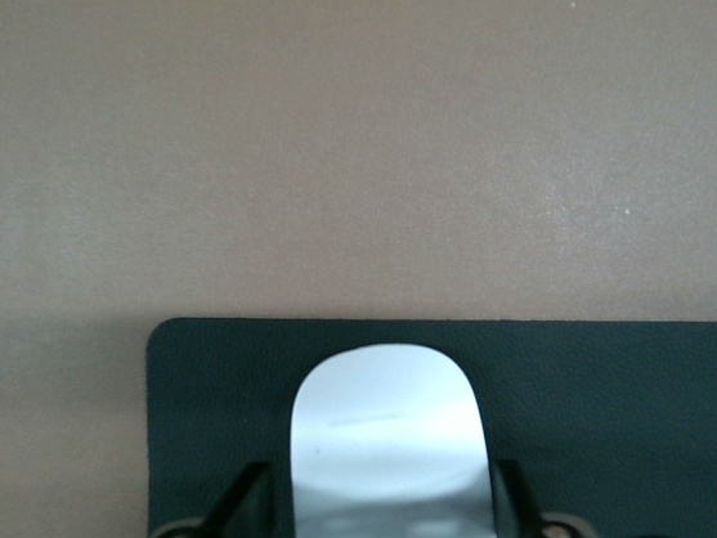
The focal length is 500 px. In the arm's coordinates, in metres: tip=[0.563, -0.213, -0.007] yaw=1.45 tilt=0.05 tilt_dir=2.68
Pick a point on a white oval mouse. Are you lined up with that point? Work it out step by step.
White oval mouse: pixel (386, 422)
Going straight down, the gripper lands at: (384, 479)
Offset right in the picture ≈ 0.001 m
Offset up in the picture ≈ 0.023 m
Picture right, in the arm's axes = (cos(yaw), sin(yaw)) = (cos(1.45), sin(1.45)) = (0.121, 0.993)
Picture up, in the arm's axes = (-sin(yaw), cos(yaw)) = (-0.993, 0.121)
Move = offset right × picture right + offset up × picture up = 0.001 × (0.121, 0.993) + 0.023 × (-0.993, 0.121) = (-0.023, 0.004) m
Target = tip + move = (0.563, -0.213) + (-0.023, 0.004) = (0.540, -0.209) m
Length of the move = √((-0.023)² + 0.004²) = 0.023 m
Lined up (within 0.02 m)? 0.023 ≥ 0.02, so no
